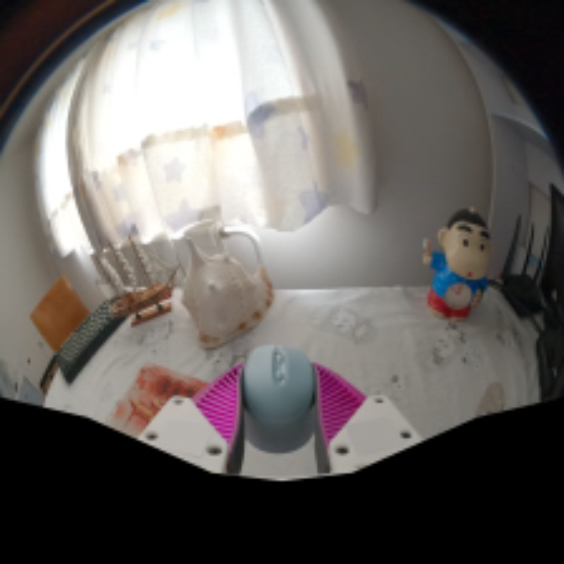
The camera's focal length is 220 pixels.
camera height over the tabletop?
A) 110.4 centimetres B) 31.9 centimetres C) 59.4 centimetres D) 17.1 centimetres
B
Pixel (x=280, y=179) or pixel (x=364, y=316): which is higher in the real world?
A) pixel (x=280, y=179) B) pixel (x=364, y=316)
A
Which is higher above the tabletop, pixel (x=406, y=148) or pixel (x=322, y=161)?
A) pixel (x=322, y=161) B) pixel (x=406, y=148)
B
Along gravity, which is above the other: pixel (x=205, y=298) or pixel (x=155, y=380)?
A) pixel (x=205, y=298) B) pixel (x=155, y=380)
A
